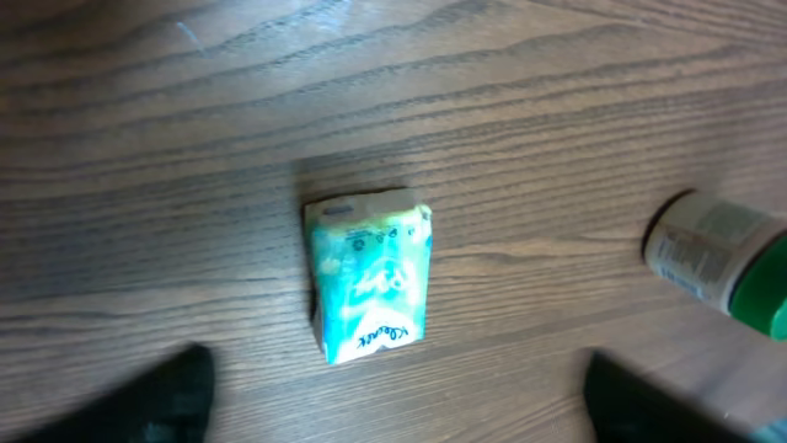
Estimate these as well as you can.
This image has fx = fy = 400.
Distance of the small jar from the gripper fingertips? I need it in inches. Around 10.0 in
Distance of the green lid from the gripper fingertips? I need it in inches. Around 9.9 in
